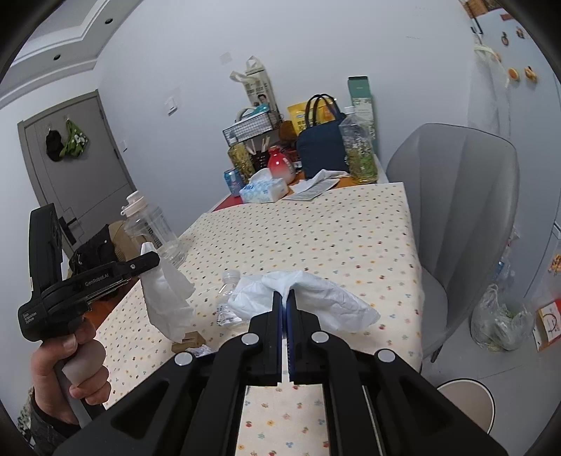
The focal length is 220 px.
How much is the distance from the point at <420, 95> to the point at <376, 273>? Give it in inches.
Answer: ~35.6 in
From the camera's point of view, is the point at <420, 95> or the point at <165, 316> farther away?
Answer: The point at <420, 95>
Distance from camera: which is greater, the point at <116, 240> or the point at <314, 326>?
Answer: The point at <116, 240>
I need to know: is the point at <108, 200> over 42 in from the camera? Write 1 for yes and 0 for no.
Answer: 1
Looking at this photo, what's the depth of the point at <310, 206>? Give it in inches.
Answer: ~22.3 in
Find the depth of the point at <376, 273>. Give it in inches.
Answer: ~12.1 in
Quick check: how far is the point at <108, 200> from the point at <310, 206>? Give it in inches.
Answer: ~69.0 in
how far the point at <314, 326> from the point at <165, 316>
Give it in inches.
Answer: ~7.9 in
